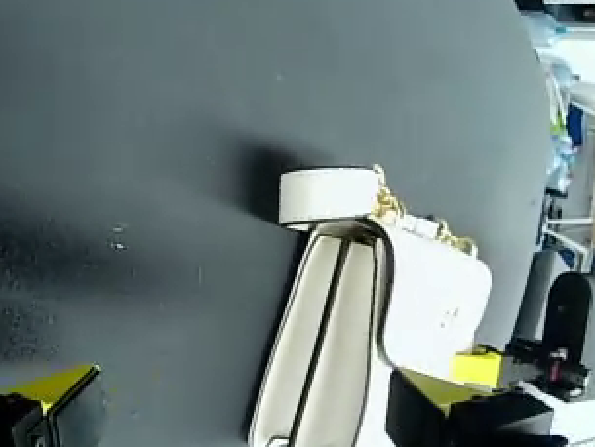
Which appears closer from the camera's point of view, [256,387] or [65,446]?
[65,446]

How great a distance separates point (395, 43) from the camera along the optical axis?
0.817ft

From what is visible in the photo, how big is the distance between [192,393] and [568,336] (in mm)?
328

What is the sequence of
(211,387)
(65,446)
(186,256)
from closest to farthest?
(65,446) → (186,256) → (211,387)

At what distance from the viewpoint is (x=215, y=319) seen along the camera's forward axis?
0.179 meters

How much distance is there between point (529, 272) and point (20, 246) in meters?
1.177

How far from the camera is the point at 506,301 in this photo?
22.07 inches

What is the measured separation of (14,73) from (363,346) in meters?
0.178

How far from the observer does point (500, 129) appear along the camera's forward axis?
42.6 cm

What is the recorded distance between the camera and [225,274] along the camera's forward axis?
17.9 centimetres

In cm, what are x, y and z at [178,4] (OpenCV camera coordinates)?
(-4.4, -8.6, 14.1)

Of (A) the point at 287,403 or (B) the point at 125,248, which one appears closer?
(B) the point at 125,248

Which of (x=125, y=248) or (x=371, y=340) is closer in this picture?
(x=125, y=248)

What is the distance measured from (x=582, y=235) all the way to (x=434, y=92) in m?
4.398

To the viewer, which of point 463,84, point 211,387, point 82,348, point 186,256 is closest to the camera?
point 82,348

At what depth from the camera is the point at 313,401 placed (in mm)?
191

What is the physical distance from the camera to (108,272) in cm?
14.0

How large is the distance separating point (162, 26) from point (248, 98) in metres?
0.050

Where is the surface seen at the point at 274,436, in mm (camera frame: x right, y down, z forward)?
(-10, 118, 208)

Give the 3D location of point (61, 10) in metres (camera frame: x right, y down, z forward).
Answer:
(-0.077, -0.073, 0.110)

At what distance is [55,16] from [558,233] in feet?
15.359

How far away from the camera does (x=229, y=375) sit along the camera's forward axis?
19.0cm

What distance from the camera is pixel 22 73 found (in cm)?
10.5
